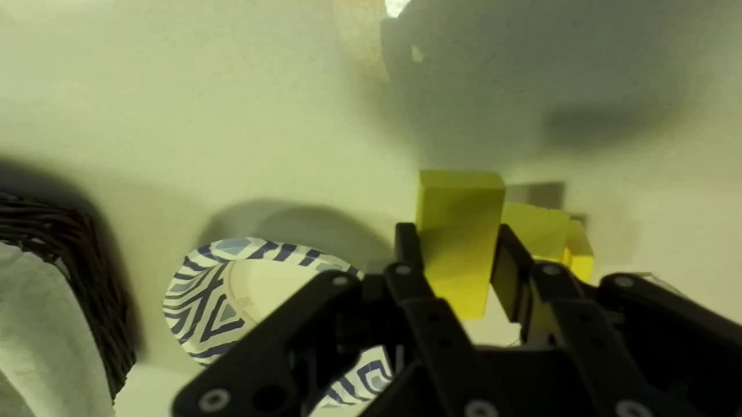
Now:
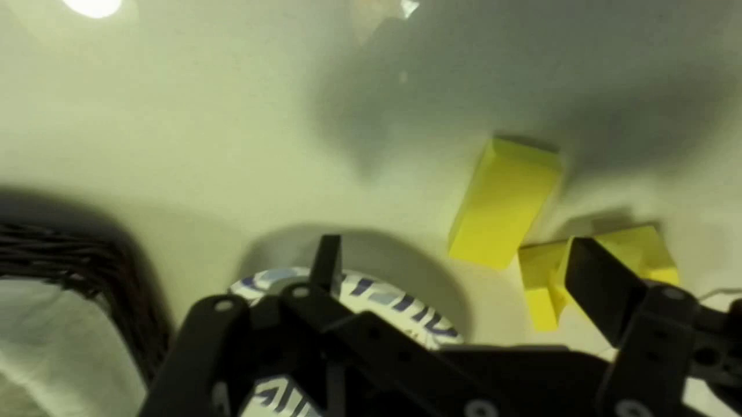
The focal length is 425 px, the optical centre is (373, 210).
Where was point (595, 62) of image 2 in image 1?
[520, 61]
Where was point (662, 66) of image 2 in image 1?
[577, 68]
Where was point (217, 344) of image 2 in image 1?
on the gripper
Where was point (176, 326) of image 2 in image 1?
[135, 299]
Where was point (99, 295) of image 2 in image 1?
[59, 260]
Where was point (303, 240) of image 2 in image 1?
[261, 214]
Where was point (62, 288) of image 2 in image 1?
[22, 250]
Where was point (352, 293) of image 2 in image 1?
[301, 263]
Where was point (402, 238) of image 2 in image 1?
[353, 217]
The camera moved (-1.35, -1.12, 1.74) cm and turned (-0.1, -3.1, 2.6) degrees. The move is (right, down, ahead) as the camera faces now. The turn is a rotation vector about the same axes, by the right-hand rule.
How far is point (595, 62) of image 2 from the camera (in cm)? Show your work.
Same point in image 1: (520, 61)
Lens distortion: small
Without the rotation = (520, 61) rotated by (0.1, 3.1, -2.6) degrees = (539, 50)
Shift in x = 539 - 595 = -56 px
Pixels from centre = 539 - 373 = 166 px
Depth = (focal length * move right - pixels from centre * move ahead) / shift = (425 * (-1.35) - 166 * 1.74) / (-56) = (-573.75 - 288.84) / (-56) = -862.59 / (-56) = 15.4 cm
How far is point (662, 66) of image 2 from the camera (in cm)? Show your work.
Same point in image 1: (577, 68)
Lens distortion: small
Without the rotation = (577, 68) rotated by (0.1, 3.1, -2.6) degrees = (599, 53)
Shift in x = 599 - 662 = -63 px
Pixels from centre = 599 - 373 = 226 px
Depth = (focal length * move right - pixels from centre * move ahead) / shift = (425 * (-1.35) - 226 * 1.74) / (-63) = (-573.75 - 393.24) / (-63) = -966.99 / (-63) = 15.3 cm
